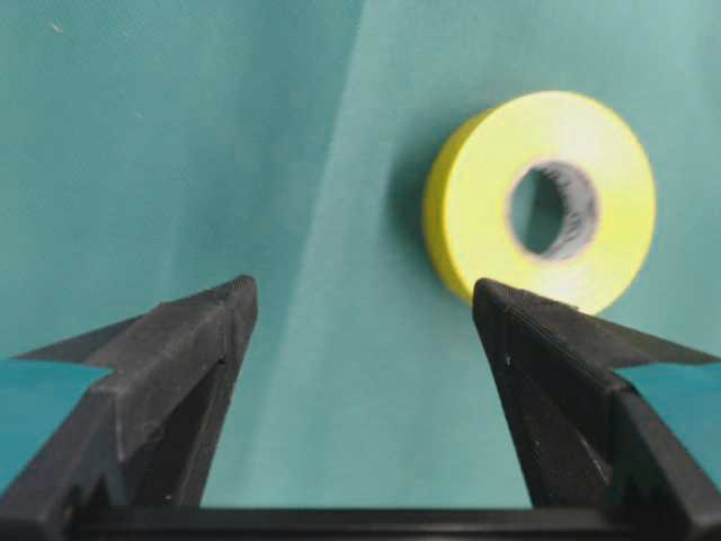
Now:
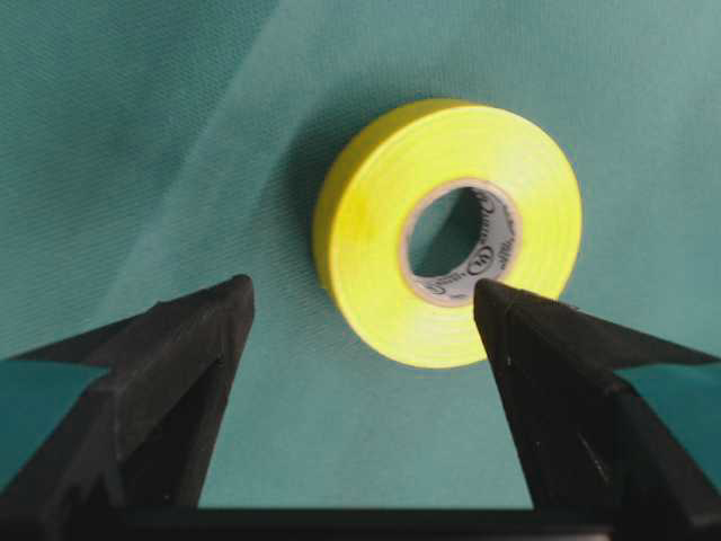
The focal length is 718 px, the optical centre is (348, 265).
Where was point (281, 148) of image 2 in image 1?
[382, 183]
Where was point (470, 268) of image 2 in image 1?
[567, 236]
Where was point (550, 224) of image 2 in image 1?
[621, 174]
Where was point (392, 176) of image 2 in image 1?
[479, 171]
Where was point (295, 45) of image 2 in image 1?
[369, 100]
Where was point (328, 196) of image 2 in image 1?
[432, 207]
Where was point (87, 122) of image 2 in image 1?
[232, 205]
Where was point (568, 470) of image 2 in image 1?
on the gripper
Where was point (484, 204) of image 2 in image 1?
[560, 180]
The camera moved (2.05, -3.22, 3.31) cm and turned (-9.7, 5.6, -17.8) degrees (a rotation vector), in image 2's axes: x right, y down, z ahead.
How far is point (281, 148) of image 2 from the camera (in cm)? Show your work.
Match in image 1: (382, 183)
Lens distortion: small
With the camera's turn undone = (382, 183) rotated by (9.7, -5.6, 17.8) degrees = (356, 62)
Parallax in y = 62 − 148 = -86 px
Pixels from centre = 62 − 265 = -203 px
Depth = (focal length × move down − pixels from centre × move ahead) ÷ parallax = (718 × (-3.22) − (-203) × 3.31) ÷ (-86) = (-2311.96 − (-671.93)) ÷ (-86) = -1640.03 ÷ (-86) = 19.1 cm
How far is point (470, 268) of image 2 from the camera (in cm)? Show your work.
Match in image 1: (567, 236)
Lens distortion: small
With the camera's turn undone = (567, 236) rotated by (9.7, -5.6, 17.8) degrees = (513, 174)
Parallax in y = 174 − 268 = -94 px
Pixels from centre = 174 − 265 = -91 px
Depth = (focal length × move down − pixels from centre × move ahead) ÷ parallax = (718 × (-3.22) − (-91) × 3.31) ÷ (-94) = (-2311.96 − (-301.21)) ÷ (-94) = -2010.75 ÷ (-94) = 21.4 cm
